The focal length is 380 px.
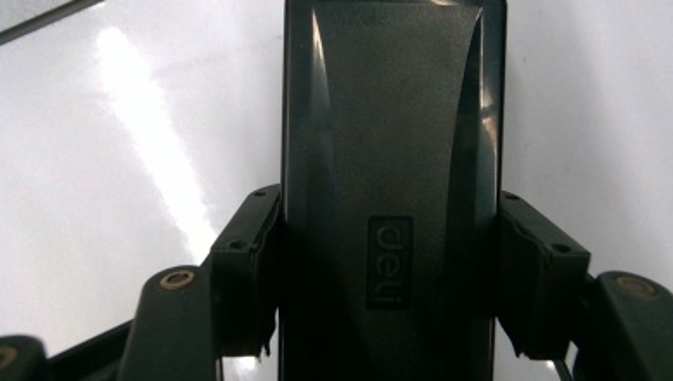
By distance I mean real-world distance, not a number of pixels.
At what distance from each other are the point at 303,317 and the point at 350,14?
6.3 centimetres

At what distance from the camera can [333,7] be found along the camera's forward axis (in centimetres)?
7.8

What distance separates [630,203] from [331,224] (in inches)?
4.11

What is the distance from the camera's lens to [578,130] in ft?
0.38

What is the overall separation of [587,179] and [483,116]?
0.215 feet

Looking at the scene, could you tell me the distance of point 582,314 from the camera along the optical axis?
6.2 cm

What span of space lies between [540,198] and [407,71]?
0.07 m

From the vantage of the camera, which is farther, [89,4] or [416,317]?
[89,4]

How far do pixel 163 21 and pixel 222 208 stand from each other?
0.06 m

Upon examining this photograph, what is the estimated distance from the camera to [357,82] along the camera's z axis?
0.08 meters

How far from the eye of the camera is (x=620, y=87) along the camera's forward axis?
116 mm

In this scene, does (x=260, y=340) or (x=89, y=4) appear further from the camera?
(x=89, y=4)

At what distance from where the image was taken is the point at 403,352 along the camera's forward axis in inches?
2.92

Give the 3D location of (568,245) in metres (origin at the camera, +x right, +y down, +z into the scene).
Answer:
(0.040, 0.009, 0.064)

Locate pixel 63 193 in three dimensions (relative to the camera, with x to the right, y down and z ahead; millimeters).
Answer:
(-81, 1, 112)

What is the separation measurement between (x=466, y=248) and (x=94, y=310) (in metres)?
0.11

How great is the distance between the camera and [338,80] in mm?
78

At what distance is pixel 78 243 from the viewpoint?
4.45 inches

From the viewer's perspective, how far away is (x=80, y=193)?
0.11 meters

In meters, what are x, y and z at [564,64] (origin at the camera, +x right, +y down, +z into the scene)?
(0.071, -0.039, 0.115)
